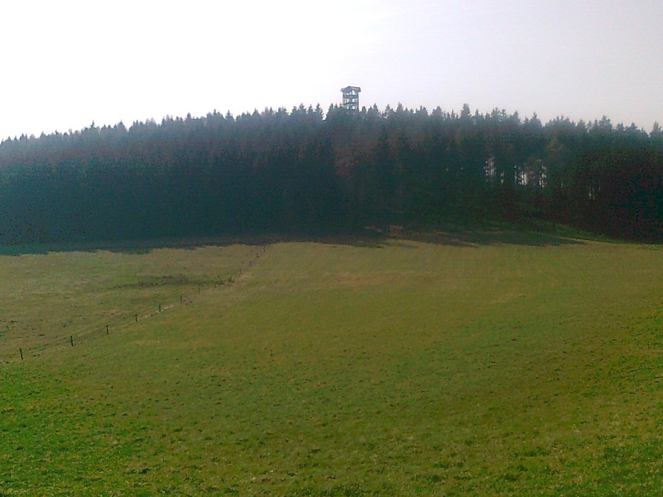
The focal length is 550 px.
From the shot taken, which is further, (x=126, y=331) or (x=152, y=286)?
(x=152, y=286)

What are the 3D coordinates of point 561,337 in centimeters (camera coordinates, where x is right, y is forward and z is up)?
(1686, 3901, -654)

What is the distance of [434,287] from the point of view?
206 feet

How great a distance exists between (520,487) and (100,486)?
15.2m

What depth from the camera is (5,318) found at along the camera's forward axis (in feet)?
185

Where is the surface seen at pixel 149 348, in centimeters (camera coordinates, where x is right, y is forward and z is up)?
(-1436, 4356, -797)

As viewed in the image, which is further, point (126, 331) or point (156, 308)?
point (156, 308)

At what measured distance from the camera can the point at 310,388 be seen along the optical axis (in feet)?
106

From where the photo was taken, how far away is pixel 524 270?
230 feet

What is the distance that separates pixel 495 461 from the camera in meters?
20.7

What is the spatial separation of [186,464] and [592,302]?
1627 inches

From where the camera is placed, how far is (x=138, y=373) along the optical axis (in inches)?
1455

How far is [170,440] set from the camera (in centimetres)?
2539

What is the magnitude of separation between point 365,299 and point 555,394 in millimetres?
31118

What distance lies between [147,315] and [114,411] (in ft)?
92.4

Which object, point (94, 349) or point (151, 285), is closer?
point (94, 349)

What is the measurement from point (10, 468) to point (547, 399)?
2463 cm

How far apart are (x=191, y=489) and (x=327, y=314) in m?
32.6

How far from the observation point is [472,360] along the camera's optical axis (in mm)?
35589

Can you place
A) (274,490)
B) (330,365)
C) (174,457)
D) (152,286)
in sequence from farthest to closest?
(152,286)
(330,365)
(174,457)
(274,490)

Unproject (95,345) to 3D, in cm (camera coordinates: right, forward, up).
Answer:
(-1939, 4557, -804)

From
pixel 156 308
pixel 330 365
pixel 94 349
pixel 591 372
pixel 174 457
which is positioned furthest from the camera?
pixel 156 308

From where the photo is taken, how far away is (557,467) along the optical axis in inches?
768
